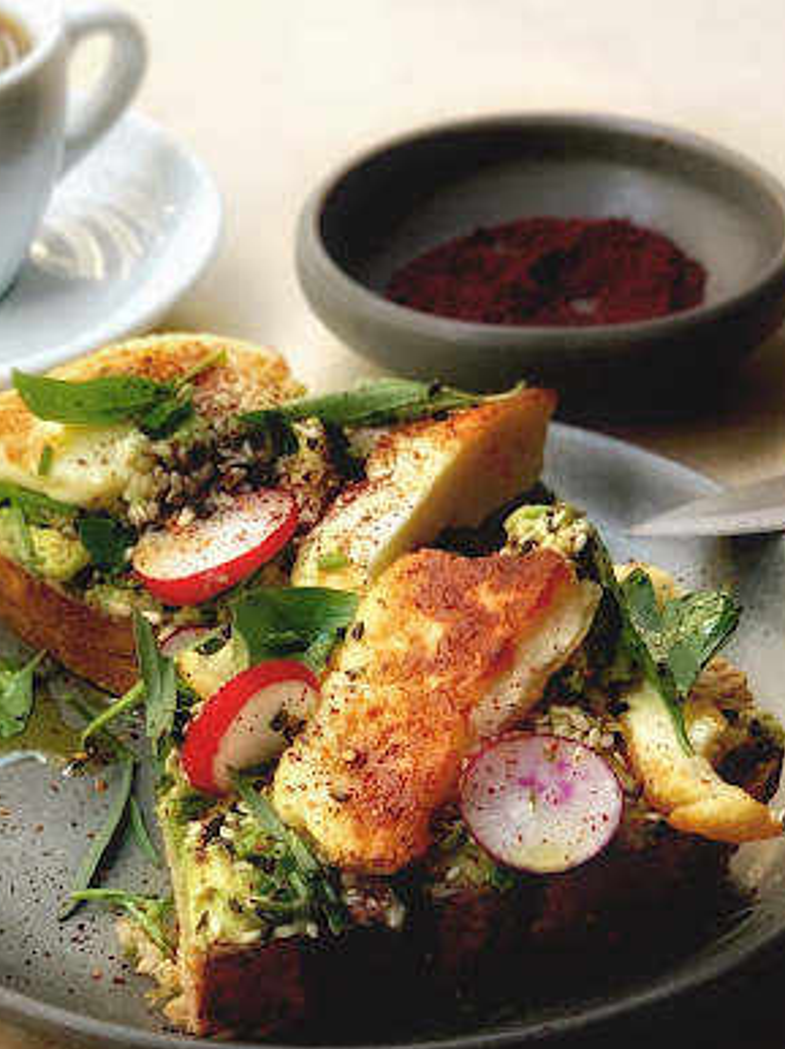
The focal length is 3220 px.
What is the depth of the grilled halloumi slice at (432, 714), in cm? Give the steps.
Edges: (554, 551), (325, 859)
Real size ≈ 7.1 cm
Apparent size = sqrt((554 - 325)^2 + (859 - 551)^2) = 384 px
Distance = focal length * real size / apparent size = 3220 * 7.1 / 384 = 59.5 cm
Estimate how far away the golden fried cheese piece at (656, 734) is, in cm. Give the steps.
Edges: (616, 567), (738, 843)
Real size ≈ 5.6 cm
Apparent size = sqrt((738 - 616)^2 + (843 - 567)^2) = 302 px
Distance = focal length * real size / apparent size = 3220 * 5.6 / 302 = 59.7 cm
